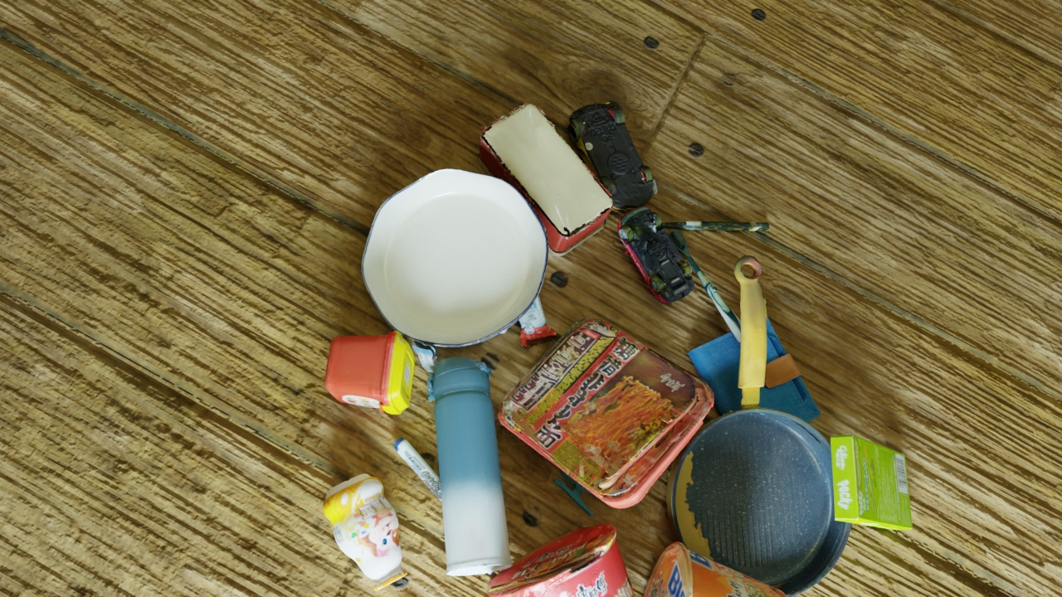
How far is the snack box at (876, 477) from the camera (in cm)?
81.5
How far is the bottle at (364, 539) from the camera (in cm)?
75.7
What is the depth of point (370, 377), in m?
0.76
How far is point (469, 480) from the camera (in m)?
0.75
